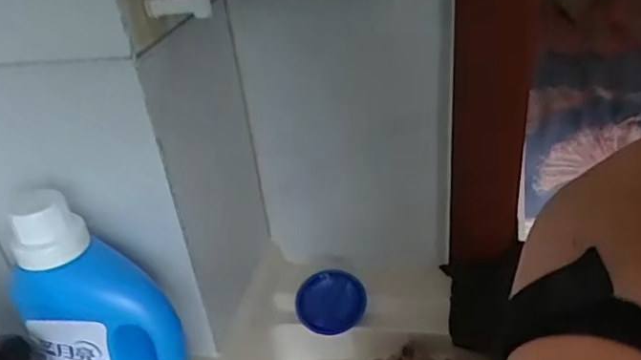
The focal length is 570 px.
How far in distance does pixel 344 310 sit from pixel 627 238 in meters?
0.451

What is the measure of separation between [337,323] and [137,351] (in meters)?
0.276

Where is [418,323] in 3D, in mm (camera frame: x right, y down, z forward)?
(116, 169, 673)

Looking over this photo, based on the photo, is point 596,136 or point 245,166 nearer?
point 245,166

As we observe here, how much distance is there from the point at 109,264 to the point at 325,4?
443 mm

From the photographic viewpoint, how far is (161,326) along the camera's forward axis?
0.475 meters

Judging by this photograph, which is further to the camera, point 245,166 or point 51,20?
point 245,166

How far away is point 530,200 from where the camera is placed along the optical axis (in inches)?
66.96

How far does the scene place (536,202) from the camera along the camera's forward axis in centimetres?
171.5

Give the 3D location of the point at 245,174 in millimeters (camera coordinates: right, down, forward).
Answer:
(-96, -7, 731)

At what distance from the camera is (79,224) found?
0.461m

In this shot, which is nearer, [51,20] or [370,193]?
[51,20]

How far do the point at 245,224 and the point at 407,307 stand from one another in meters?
0.233

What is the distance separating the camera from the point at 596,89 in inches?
67.87

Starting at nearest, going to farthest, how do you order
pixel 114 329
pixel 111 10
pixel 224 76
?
pixel 111 10 < pixel 114 329 < pixel 224 76

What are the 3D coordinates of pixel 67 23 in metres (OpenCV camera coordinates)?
(-0.191, -0.118, 0.434)

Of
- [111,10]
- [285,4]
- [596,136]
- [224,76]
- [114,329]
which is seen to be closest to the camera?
[111,10]

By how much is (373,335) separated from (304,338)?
0.084m

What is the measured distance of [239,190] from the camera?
2.421ft

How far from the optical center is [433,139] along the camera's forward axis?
0.737 meters

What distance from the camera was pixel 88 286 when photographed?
449 millimetres

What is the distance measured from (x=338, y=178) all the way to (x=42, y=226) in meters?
0.399

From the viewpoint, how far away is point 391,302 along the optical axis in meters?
0.694
